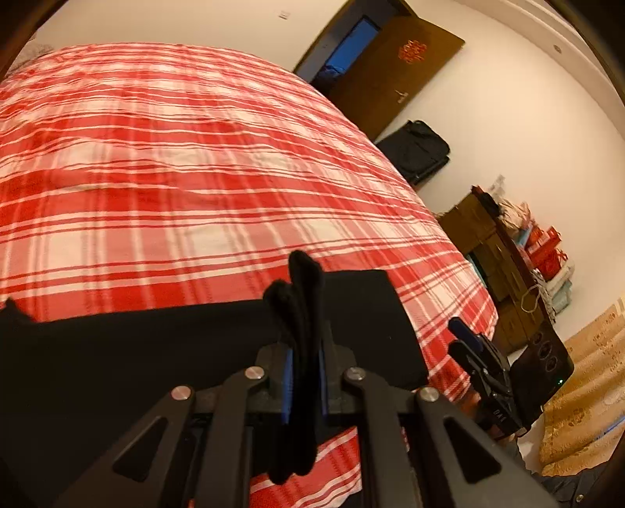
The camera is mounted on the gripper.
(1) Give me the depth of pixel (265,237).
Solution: Depth: 29.0 cm.
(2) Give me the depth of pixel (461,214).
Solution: Depth: 140.4 cm.
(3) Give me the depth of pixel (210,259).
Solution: Depth: 23.8 cm.
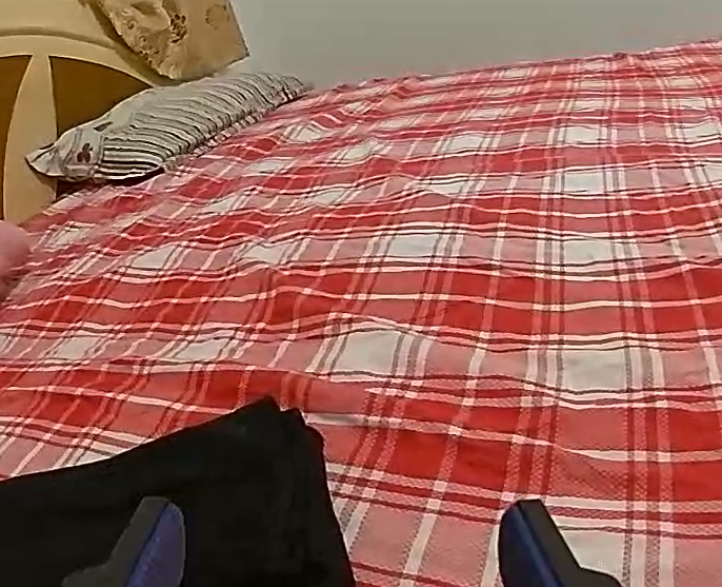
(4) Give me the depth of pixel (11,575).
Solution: Depth: 30.4 cm.
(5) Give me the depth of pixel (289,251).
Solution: Depth: 67.5 cm.
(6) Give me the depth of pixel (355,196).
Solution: Depth: 78.1 cm.
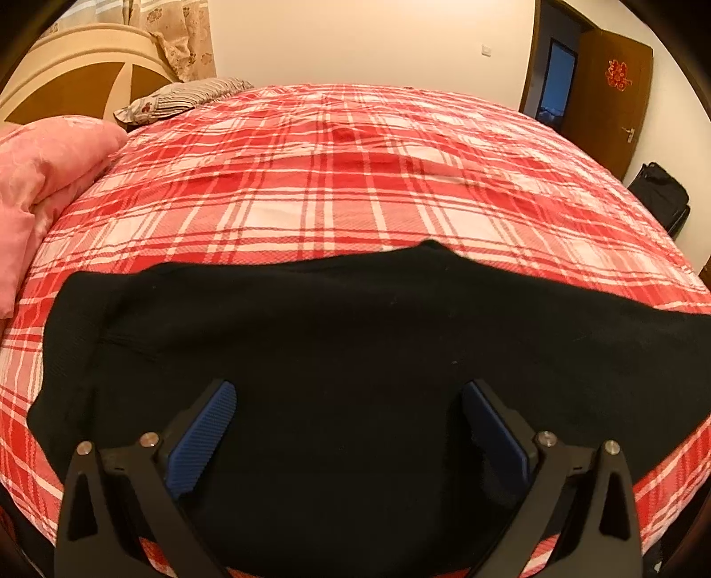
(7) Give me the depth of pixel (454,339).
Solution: Depth: 12.3 cm.
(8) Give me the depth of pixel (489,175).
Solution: Depth: 29.6 cm.
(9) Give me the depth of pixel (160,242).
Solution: Depth: 18.5 cm.
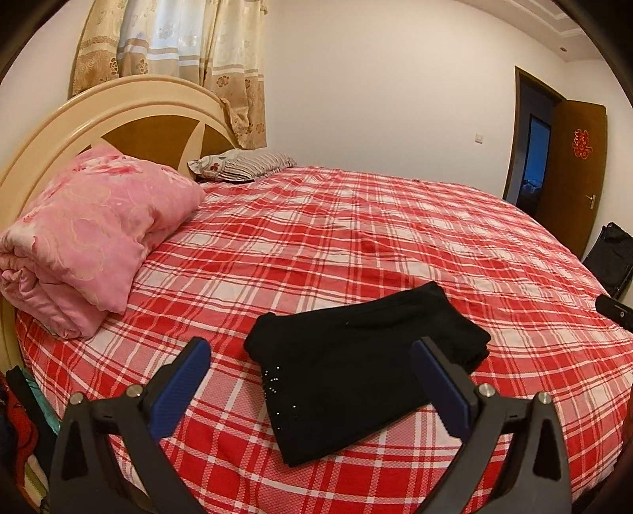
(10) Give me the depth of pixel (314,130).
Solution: Depth: 198.7 cm.
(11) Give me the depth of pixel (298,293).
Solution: Depth: 38.6 cm.
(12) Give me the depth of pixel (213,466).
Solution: Depth: 16.7 cm.
